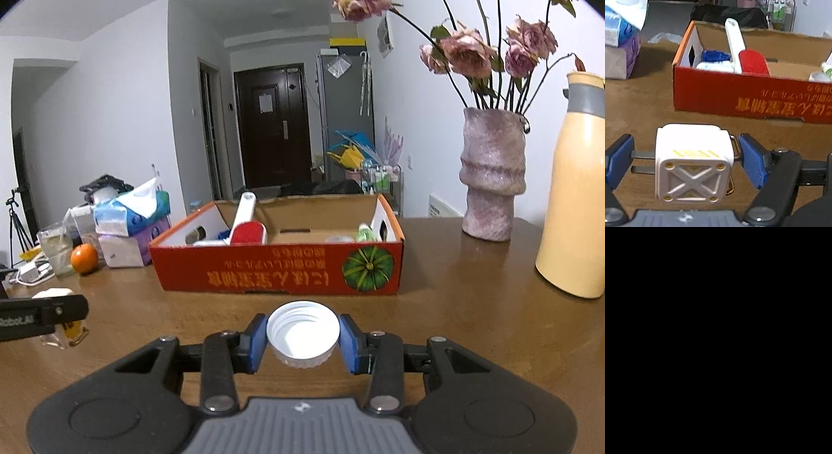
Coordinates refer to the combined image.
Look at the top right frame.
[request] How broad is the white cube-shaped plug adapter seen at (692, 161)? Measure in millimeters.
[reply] Measured across, the white cube-shaped plug adapter seen at (692, 161) comes to 38 millimeters.
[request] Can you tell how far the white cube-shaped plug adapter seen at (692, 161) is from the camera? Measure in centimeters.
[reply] The z-distance from the camera to the white cube-shaped plug adapter seen at (692, 161) is 12.2 centimeters.
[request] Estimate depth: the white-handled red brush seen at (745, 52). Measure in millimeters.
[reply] The white-handled red brush seen at (745, 52) lies at roughly 432 millimeters from the camera.
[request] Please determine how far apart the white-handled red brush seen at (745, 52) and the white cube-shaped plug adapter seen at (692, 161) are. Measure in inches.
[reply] The distance of the white-handled red brush seen at (745, 52) from the white cube-shaped plug adapter seen at (692, 161) is about 13.2 inches.
